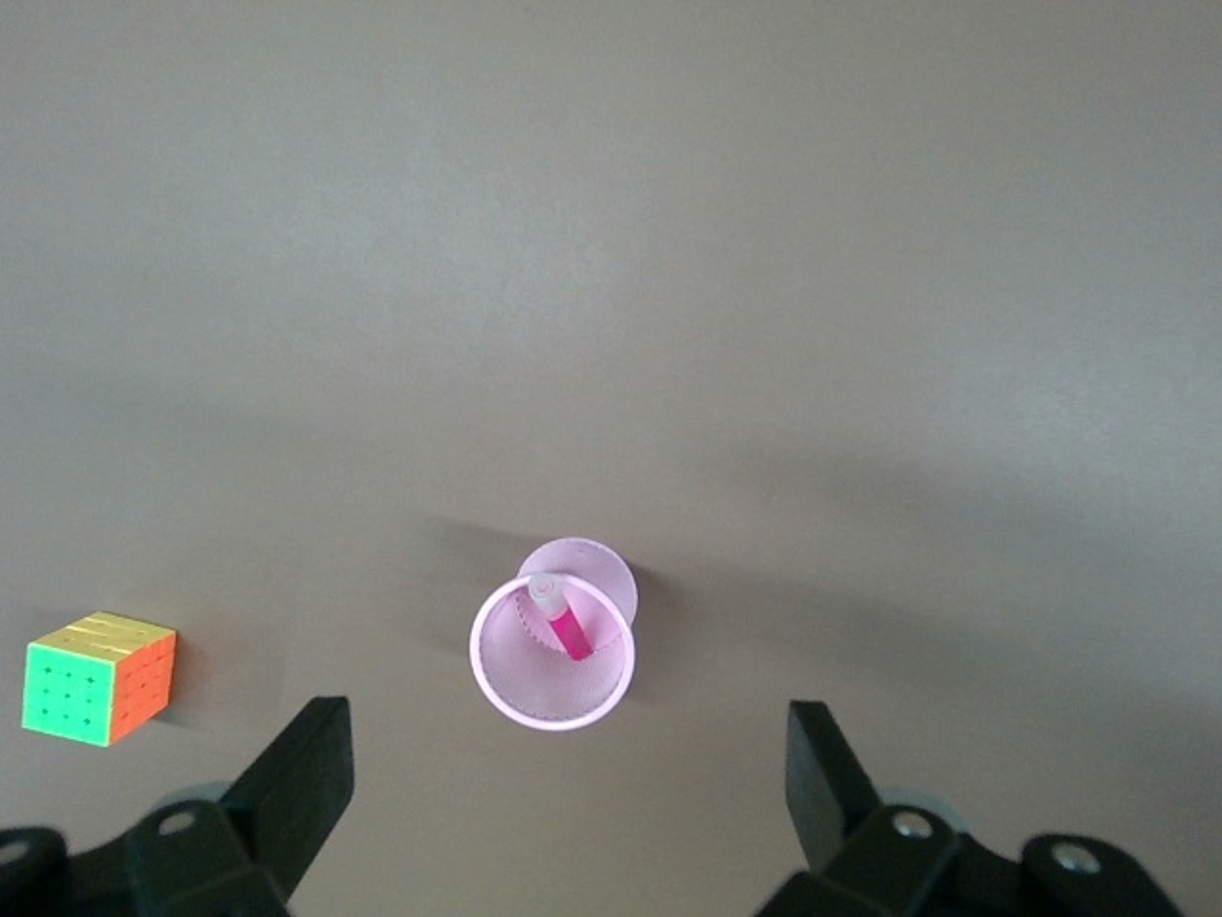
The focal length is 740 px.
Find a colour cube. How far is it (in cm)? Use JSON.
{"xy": [100, 677], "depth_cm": 46.6}
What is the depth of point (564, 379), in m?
0.473
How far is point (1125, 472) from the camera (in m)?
0.455
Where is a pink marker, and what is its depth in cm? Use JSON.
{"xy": [558, 621], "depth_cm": 40.9}
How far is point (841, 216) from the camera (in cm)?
44.6
